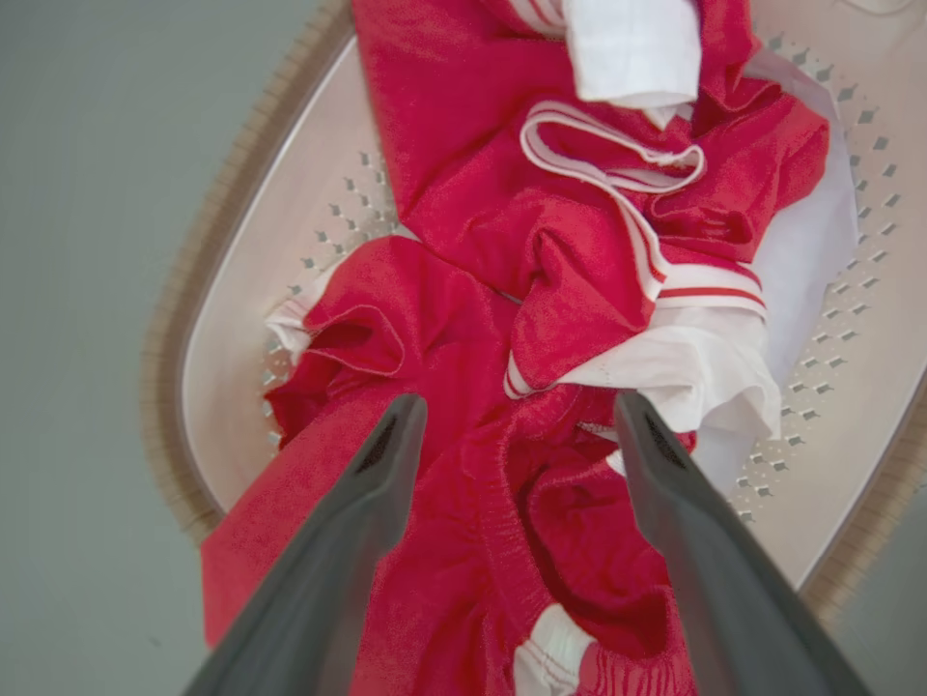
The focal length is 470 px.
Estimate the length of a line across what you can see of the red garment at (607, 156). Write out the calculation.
Physical size ~ 18.5 cm
Edges: (399, 207), (805, 108)
Size in the image = sqrt((805 - 399)**2 + (207 - 108)**2) = 418 px
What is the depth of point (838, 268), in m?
0.213
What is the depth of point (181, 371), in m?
0.156
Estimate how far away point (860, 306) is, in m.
0.191
